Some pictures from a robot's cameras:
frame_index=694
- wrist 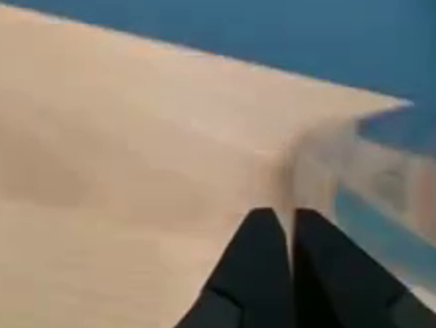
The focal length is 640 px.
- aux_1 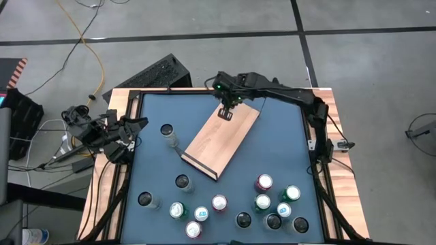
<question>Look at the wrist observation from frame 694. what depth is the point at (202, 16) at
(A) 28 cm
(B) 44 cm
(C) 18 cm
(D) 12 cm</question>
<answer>A</answer>
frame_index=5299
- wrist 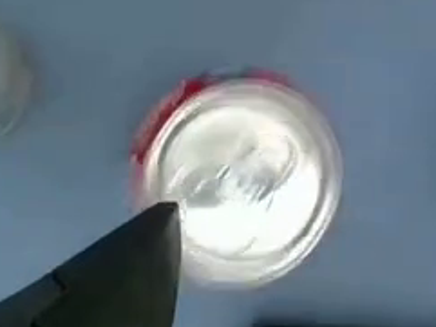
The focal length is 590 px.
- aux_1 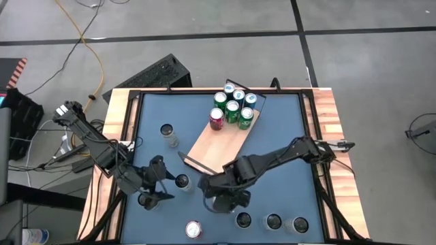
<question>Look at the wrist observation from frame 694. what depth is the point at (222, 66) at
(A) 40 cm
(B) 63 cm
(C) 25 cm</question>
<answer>C</answer>
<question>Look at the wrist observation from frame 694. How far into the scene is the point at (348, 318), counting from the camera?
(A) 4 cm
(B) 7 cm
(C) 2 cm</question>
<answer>B</answer>
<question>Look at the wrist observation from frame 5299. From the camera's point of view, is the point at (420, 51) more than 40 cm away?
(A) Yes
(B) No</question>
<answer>B</answer>
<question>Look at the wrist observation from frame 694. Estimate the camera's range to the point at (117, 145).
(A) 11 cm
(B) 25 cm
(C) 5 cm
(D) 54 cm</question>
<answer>B</answer>
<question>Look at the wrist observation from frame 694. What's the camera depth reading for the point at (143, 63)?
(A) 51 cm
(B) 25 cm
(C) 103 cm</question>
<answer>B</answer>
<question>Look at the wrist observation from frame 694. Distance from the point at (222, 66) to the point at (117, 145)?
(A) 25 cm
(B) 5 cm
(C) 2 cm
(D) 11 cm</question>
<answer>B</answer>
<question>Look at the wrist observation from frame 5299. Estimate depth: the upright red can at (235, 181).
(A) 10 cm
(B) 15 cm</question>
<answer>B</answer>
